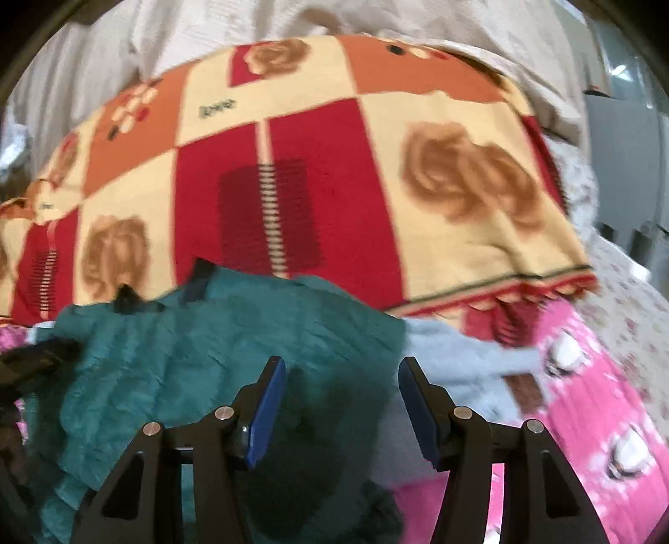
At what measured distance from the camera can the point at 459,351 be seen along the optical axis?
23.1cm

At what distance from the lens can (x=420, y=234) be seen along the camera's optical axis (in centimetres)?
27.0

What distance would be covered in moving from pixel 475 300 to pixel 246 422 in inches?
10.50

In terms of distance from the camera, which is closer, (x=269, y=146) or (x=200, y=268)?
(x=200, y=268)

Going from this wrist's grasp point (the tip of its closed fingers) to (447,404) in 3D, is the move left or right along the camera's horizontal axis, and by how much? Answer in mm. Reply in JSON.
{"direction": "right", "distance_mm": 37}

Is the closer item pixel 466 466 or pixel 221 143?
pixel 466 466

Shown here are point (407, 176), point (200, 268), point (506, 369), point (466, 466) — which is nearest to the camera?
point (466, 466)

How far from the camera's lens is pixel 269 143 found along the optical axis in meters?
0.28

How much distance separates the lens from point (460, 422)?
67 millimetres

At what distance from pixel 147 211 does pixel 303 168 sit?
230mm

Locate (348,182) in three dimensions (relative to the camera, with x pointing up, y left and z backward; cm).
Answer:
(13.1, -1.3, -27.5)

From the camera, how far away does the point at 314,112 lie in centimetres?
27.1

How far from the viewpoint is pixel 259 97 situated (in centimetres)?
27.1

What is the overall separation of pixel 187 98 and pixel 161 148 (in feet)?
0.31

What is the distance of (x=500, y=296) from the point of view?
24.6 centimetres

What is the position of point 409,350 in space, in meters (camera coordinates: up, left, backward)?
(-0.052, -0.071, -0.244)

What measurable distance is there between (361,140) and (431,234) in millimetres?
140

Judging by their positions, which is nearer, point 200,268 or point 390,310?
point 200,268

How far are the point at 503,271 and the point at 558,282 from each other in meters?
0.08

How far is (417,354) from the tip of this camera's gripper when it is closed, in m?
0.14

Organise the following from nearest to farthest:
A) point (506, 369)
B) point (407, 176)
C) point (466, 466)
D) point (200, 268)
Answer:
point (466, 466) → point (506, 369) → point (200, 268) → point (407, 176)

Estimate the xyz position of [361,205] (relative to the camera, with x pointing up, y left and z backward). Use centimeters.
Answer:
(10.3, -2.7, -27.6)

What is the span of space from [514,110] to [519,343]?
0.34 metres

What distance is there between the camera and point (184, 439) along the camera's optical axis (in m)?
0.06

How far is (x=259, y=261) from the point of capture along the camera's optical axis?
0.28m

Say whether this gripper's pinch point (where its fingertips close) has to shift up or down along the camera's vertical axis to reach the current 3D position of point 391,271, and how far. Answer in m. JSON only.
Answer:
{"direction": "up", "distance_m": 0.065}

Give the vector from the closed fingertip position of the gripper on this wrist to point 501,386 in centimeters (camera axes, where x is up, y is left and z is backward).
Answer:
(-5.0, -15.9, -7.5)
